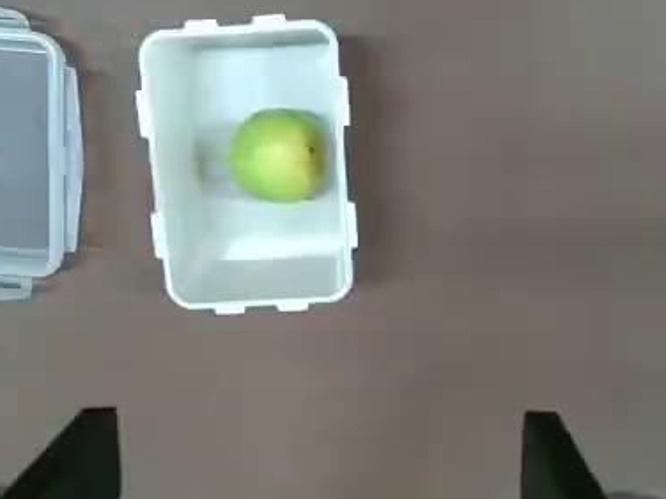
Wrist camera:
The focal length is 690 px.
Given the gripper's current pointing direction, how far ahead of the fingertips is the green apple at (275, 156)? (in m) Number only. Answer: 0.414
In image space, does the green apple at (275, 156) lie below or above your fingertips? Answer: above
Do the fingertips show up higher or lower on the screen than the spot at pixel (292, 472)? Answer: higher
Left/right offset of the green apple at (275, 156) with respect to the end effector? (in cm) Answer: left by 6.9
